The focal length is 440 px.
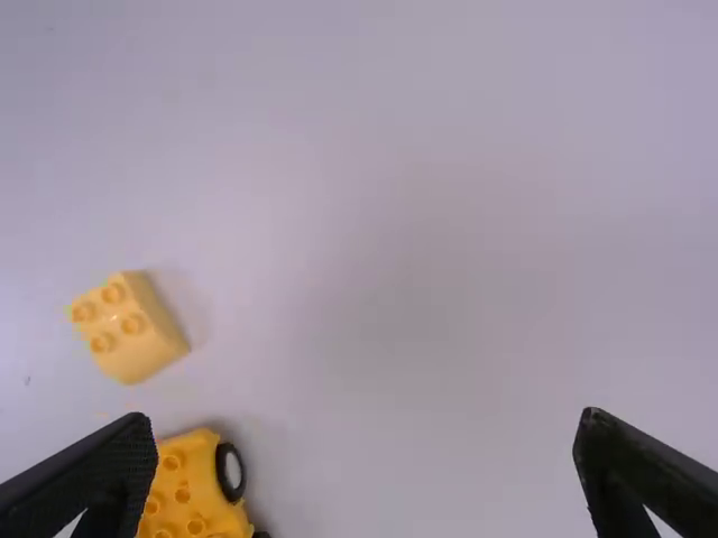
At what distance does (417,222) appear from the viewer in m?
0.215

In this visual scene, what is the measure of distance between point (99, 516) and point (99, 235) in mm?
167

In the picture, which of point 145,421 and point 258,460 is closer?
point 145,421

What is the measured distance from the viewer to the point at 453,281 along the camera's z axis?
21.7 cm

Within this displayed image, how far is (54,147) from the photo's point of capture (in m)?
0.211

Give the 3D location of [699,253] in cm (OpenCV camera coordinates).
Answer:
(16.9, -1.0, 21.7)

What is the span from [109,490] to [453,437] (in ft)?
0.572

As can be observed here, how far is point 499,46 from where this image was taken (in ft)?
0.691

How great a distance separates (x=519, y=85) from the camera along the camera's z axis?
212 millimetres

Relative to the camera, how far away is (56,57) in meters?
0.209

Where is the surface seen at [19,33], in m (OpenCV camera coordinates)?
(-0.162, -0.115, 0.208)

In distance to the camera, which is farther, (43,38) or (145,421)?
(43,38)

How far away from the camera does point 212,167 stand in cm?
21.2

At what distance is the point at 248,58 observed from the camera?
0.688ft

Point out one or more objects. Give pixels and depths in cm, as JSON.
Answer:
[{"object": "loose block", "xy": [129, 327], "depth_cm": 19.6}]

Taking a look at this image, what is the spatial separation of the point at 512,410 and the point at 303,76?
19.4 cm

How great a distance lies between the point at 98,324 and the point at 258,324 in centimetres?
7.1
